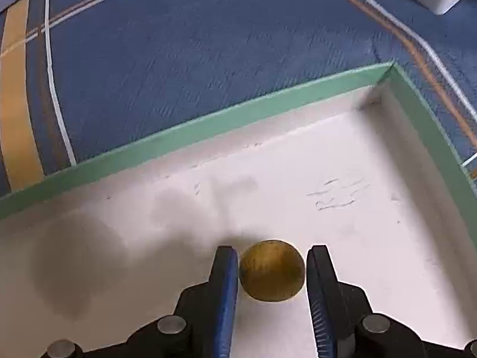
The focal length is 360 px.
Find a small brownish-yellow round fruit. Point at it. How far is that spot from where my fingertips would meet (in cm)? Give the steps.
Where the fingertips would meet: pixel (270, 263), depth ≈ 12.9 cm
Small brownish-yellow round fruit: pixel (271, 270), depth ≈ 12.4 cm
Ahead = object depth - fingertip depth = 12.4 - 12.9 = -0.5 cm
Right of the fingertips ≈ 0.0 cm
Down from the fingertips ≈ 0.1 cm
Distance = √(ahead² + right² + down²) = √((-0.5)² + 0.0² + 0.1²) = 0.5 cm
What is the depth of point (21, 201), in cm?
14.5
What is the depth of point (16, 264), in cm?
15.4
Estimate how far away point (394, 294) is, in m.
0.142
